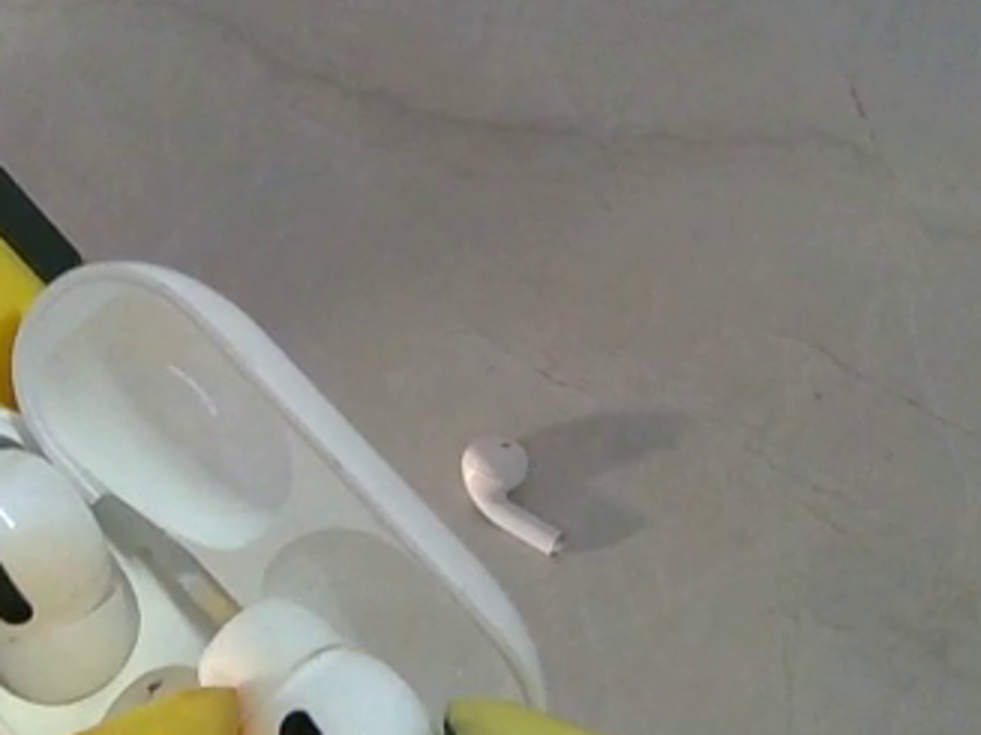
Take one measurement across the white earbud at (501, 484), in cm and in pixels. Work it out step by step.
Actual size: about 2.7 cm
Edges: (481, 439), (528, 543)
Apparent size = sqrt((528 - 481)^2 + (543 - 439)^2) = 114 px
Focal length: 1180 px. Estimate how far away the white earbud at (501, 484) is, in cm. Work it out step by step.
Depth = focal length * actual size / apparent size = 1180 * 2.7 / 114 = 27.9 cm
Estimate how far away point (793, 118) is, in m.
0.322
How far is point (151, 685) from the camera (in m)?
0.104
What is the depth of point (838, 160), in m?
0.313
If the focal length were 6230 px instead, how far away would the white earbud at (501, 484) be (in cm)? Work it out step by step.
Depth = focal length * actual size / apparent size = 6230 * 2.7 / 114 = 147.6 cm
